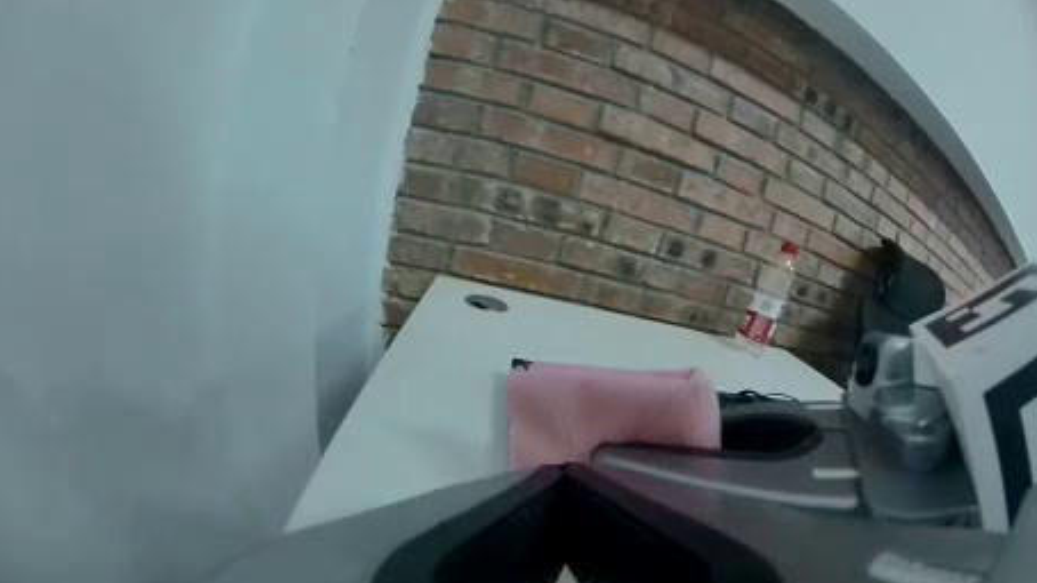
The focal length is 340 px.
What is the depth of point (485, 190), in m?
0.551
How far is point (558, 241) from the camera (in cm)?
59.6
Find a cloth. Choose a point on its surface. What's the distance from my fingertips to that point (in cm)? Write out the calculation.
Where the fingertips would meet: at (577, 460), depth ≈ 11.0 cm
Cloth: at (608, 408), depth ≈ 14.1 cm
Ahead = object depth − fingertip depth = 14.1 − 11.0 = 3.1 cm
Right of the fingertips ≈ 1.5 cm
Down from the fingertips ≈ -0.9 cm
Distance = √(ahead² + right² + down²) = √(3.1² + 1.5² + (-0.9)²) = 3.6 cm
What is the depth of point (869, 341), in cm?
11.0
